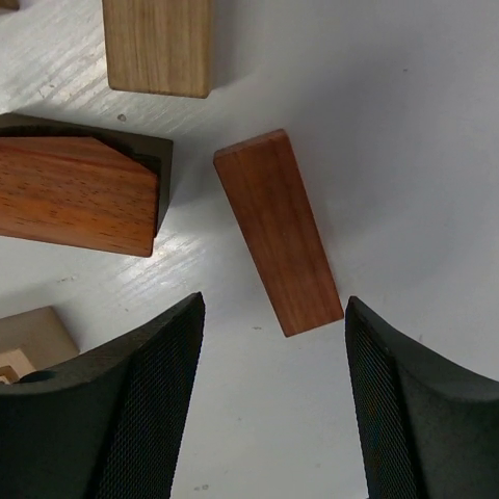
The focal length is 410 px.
Operator: Pick the one closer to the gripper's fingertips: the tan cube seen at [15, 344] or the long reddish-brown block seen at [278, 231]?
Robot: The long reddish-brown block.
Operator: In the camera view, which way is the tan cube seen at [15, 344] from the tan block seen at [158, 47]: left or right?
Robot: Left.
Operator: Would the fingertips end up short of the tan block seen at [158, 47] if the gripper moved forward exactly 2 cm?
Robot: Yes.
Operator: With respect to the picture, does the tan block seen at [158, 47] head down or up to reach the tan cube seen at [15, 344]?
Robot: Down.
